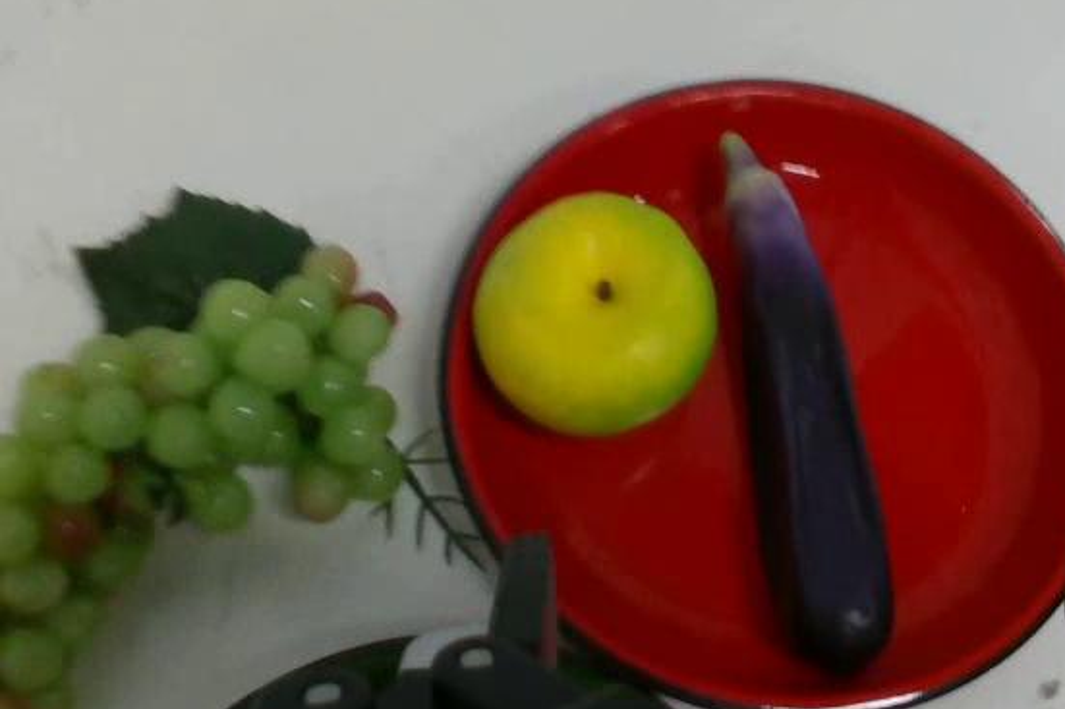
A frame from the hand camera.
Which way the apple moves to reach the red plate at (986, 383), left or right in the image: right.
In this picture, the red plate at (986, 383) is positioned, with respect to the eggplant, to the right.
The vertical direction in the picture that takes the red plate at (986, 383) to the eggplant is down.
Considering only the image's vertical axis, the way the apple lies from the eggplant is up.
